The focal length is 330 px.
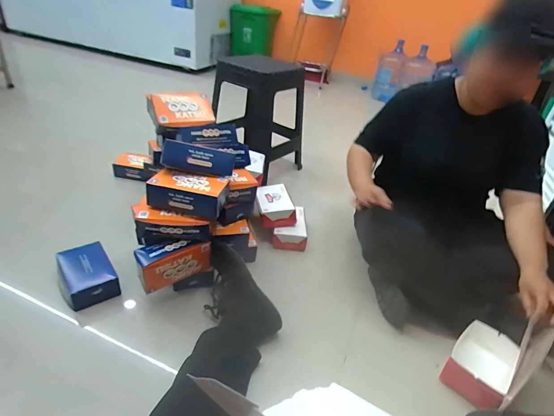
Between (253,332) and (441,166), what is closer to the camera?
(253,332)

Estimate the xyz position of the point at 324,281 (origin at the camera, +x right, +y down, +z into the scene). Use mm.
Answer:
(145, 225, 1025)

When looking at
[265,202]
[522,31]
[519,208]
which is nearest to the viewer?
[522,31]

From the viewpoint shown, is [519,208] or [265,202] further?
[265,202]

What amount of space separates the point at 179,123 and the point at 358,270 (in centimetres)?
72.2

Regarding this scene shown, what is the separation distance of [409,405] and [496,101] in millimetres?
774

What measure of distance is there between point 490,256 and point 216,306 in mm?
779

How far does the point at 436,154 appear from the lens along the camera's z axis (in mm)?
976

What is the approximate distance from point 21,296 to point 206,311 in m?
0.606

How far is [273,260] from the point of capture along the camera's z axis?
3.549ft

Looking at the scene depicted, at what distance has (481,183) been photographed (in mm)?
965

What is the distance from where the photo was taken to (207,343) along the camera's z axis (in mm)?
742

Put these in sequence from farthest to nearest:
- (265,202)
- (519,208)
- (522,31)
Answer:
(265,202)
(519,208)
(522,31)

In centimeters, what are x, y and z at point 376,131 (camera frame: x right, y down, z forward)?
(30.5, -23.4, 102.1)

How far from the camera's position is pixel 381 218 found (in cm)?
97.9

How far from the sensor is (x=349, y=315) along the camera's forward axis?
36.39 inches

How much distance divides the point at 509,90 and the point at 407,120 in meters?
0.245

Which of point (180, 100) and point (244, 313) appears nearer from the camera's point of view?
point (244, 313)

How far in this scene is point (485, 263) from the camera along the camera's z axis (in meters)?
0.954

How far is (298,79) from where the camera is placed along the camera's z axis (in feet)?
4.658

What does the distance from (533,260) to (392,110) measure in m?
0.536

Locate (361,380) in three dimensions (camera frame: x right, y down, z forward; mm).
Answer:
(198, 404, 781)

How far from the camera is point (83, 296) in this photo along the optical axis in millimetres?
801
